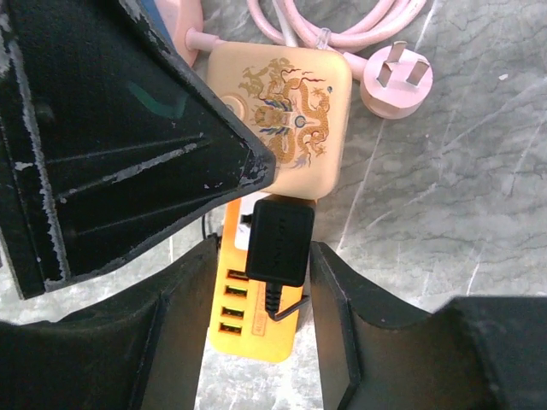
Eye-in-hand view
<question>Which of the surface at (252, 393) or the surface at (402, 84) is the shorter distance from the camera?</question>
<answer>surface at (402, 84)</answer>
<question>Range to the surface at (68, 55) in metres?</question>
<answer>0.079</answer>
<question>Check if the surface at (32, 157) is closer to camera than the surface at (200, 18). (yes/no)</question>
<answer>Yes.</answer>
<question>What distance separates the surface at (280, 238) from the camera in metres?</question>
<answer>0.156</answer>
